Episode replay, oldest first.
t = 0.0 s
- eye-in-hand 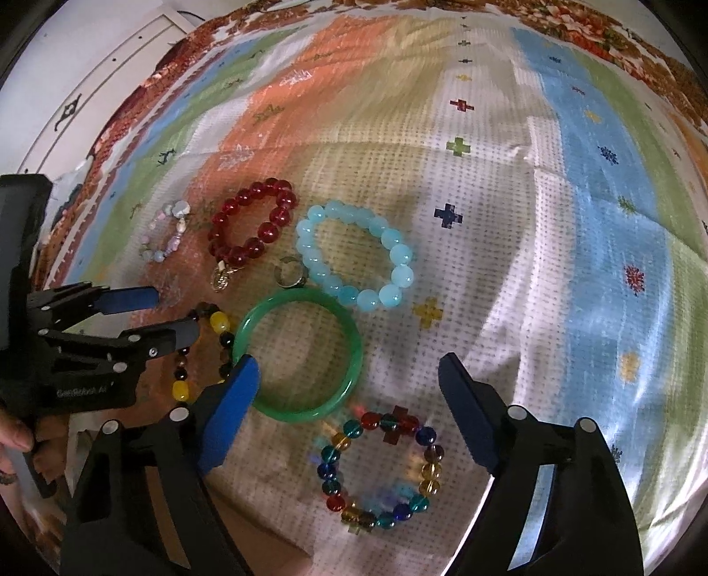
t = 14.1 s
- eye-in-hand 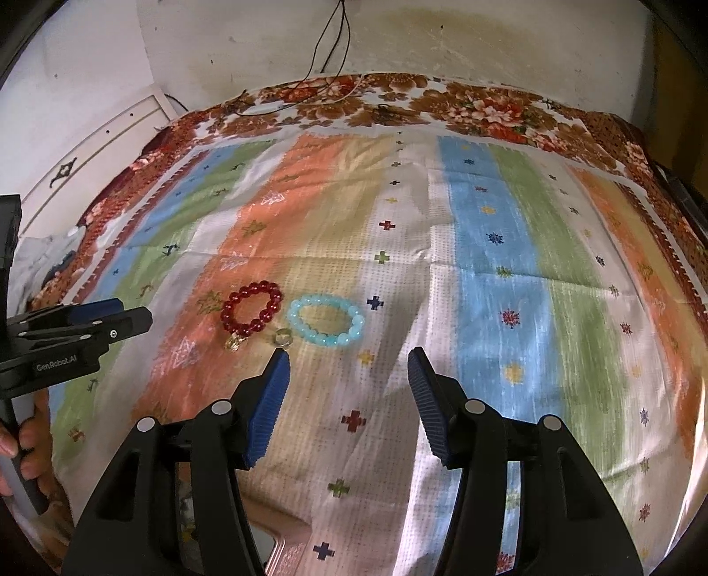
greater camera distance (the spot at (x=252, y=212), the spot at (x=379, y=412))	the spot at (x=252, y=212)
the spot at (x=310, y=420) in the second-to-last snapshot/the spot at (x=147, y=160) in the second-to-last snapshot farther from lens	the spot at (x=147, y=160) in the second-to-last snapshot
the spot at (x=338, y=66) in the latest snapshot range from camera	711 millimetres
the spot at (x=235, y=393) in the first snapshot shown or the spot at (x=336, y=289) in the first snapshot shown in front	the spot at (x=235, y=393) in the first snapshot shown
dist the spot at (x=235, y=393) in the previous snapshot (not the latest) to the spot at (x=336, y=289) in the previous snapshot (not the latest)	78 millimetres
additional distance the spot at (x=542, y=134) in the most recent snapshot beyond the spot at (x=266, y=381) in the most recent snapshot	435 millimetres
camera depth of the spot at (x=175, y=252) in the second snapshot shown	360 millimetres
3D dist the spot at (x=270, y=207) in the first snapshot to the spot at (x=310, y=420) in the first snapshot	141 millimetres
